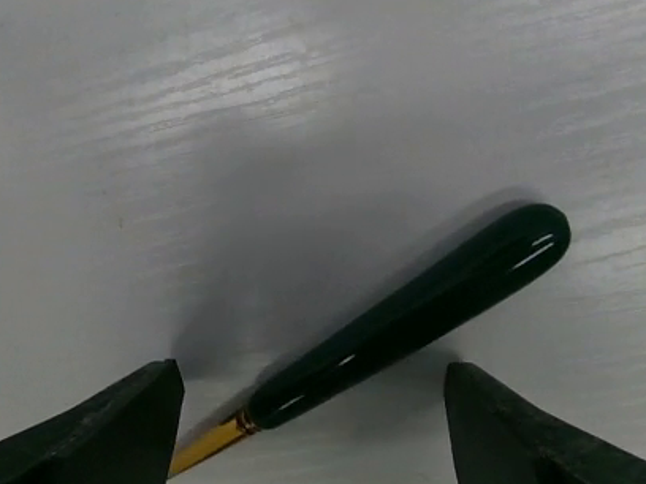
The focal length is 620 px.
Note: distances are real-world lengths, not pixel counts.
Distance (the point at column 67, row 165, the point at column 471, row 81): 86 mm.
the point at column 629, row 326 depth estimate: 138 mm.
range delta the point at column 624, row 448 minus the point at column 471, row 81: -39 mm.
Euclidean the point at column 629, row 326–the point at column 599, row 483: 67 mm.
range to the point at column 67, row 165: 136 mm.
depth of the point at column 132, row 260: 142 mm.
